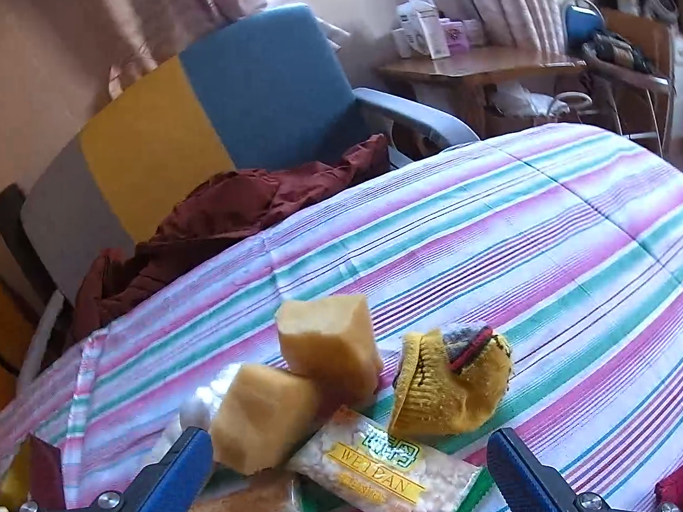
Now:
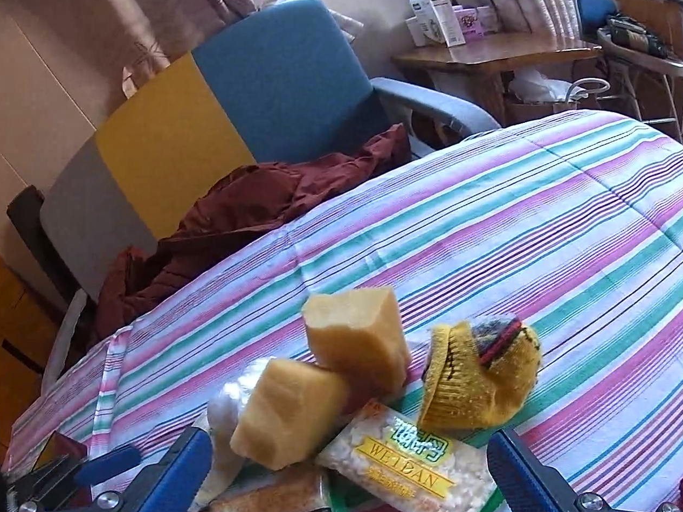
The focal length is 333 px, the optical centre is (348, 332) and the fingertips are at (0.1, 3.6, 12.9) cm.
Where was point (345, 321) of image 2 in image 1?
[318, 328]
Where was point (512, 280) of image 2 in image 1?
[485, 289]
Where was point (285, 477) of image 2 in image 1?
[257, 482]
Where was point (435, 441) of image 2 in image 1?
[406, 446]
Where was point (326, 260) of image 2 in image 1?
[301, 267]
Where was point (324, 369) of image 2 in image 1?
[297, 375]
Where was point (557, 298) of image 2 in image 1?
[530, 307]
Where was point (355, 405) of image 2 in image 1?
[326, 411]
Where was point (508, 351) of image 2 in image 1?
[478, 357]
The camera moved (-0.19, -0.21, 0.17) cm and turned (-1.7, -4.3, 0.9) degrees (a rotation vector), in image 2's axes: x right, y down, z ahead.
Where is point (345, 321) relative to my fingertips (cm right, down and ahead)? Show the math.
Match in image 1: (318, 328)
Lens distortion: small
Corrected for the turn = (318, 328) rotated by (1.7, 4.3, -0.9) degrees = (343, 318)
Shift in y = 318 - 321 = -3 px, too small to triangulate
Estimated depth ≈ 19.8 cm
Right of the camera = (x - centre x) × depth / focal length = (345 - 348) × 19.8 / 333 = -0.2 cm
Down from the camera = (y - centre y) × depth / focal length = (321 - 332) × 19.8 / 333 = -0.7 cm
Offset = (right, down, depth) - fingertips = (-0.2, -0.7, 19.8) - (0.1, 3.6, 12.9) = (-0.3, -4.3, 6.9) cm
Is that point where the fingertips would close? no
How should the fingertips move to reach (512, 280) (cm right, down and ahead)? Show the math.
Match in image 1: (485, 289)
Lens distortion: too large to triangulate
Estimated depth ≈ 23.3 cm
Right of the camera ≈ 12.7 cm
Down from the camera ≈ -4.0 cm
Offset = (right, down, depth) - fingertips = (12.7, -4.0, 23.3) - (0.1, 3.6, 12.9) = (12.6, -7.6, 10.4) cm
Is that point where the fingertips would close? no
